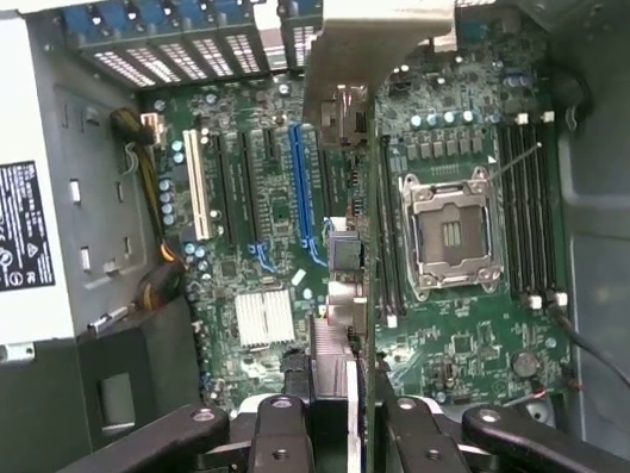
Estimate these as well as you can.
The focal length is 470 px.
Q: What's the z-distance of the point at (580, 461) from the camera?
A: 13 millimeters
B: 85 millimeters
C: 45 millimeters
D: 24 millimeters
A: B
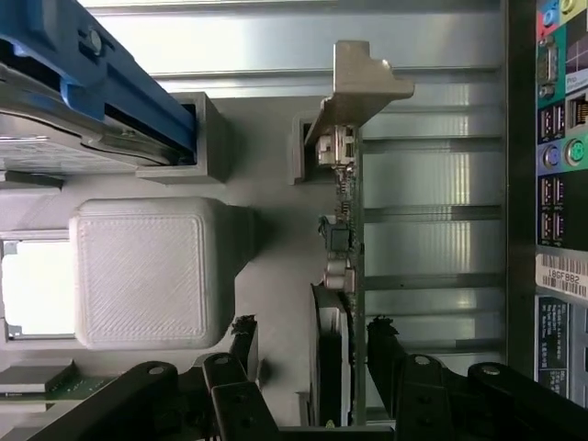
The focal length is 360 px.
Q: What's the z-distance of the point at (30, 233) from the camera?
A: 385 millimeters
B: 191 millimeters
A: B
